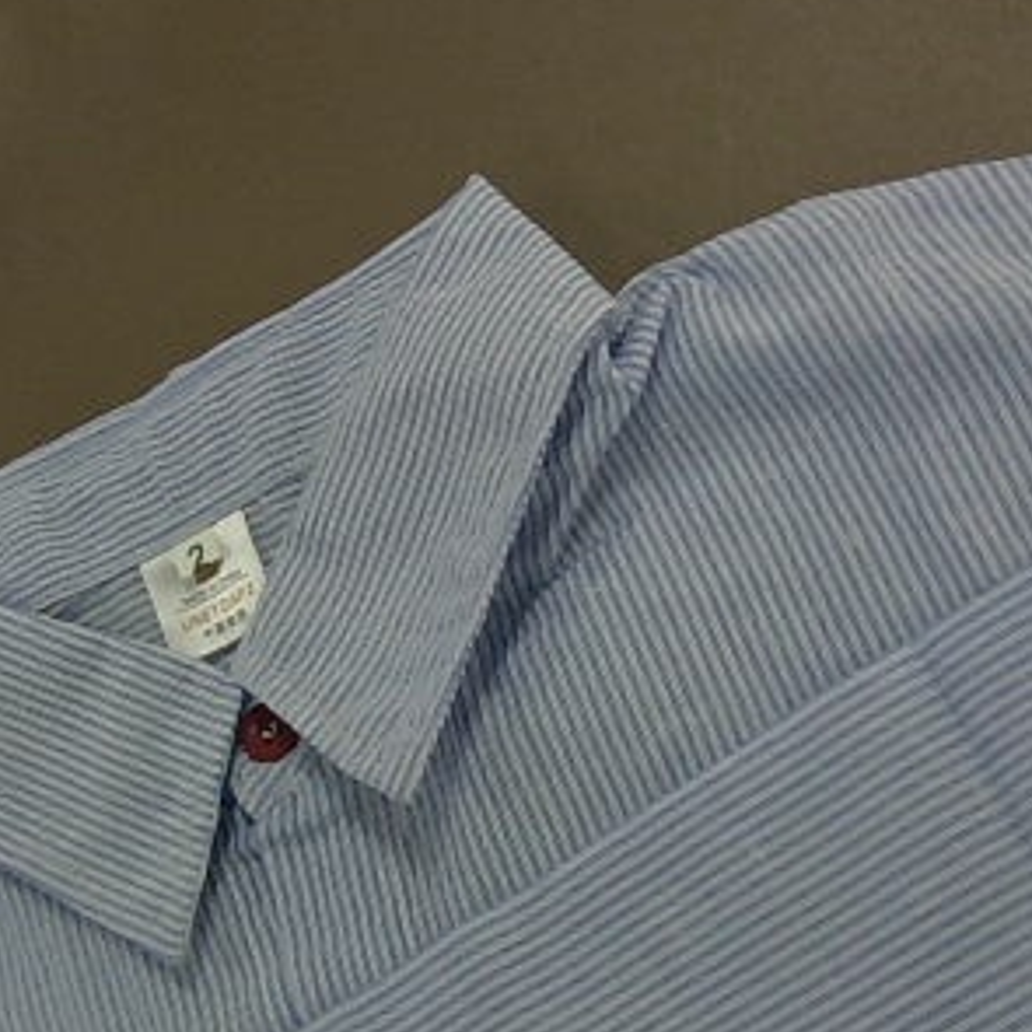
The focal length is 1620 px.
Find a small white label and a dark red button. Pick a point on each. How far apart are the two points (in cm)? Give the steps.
Small white label: pixel (208, 578), depth ≈ 32.7 cm
Dark red button: pixel (264, 736), depth ≈ 30.9 cm
Gap in the image plane ≈ 3.4 cm
Depth gap = 32.7 − 30.9 = 1.8 cm
Distance = √(gap in the image plane² + depth gap²) = √(3.4² + 1.8²) = 3.8 cm
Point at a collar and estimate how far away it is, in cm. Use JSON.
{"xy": [68, 750], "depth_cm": 32.6}
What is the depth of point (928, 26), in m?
0.297
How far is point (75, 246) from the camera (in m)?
0.361
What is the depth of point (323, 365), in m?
0.328
